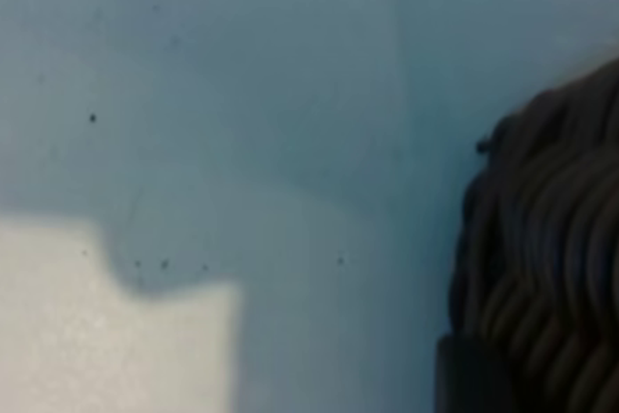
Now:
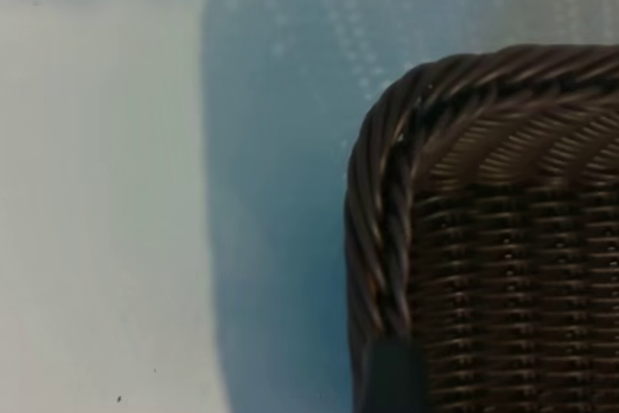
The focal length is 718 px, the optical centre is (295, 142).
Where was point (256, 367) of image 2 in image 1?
out of view
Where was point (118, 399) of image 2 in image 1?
out of view
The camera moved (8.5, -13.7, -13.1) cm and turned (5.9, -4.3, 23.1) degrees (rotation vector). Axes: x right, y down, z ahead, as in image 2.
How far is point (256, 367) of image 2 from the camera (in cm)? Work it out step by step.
Same point in image 1: out of view, so can't triangulate
Estimated depth ~ 19.2 cm
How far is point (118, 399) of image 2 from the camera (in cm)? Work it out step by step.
Same point in image 1: out of view, so can't triangulate
Estimated depth ~ 18.3 cm
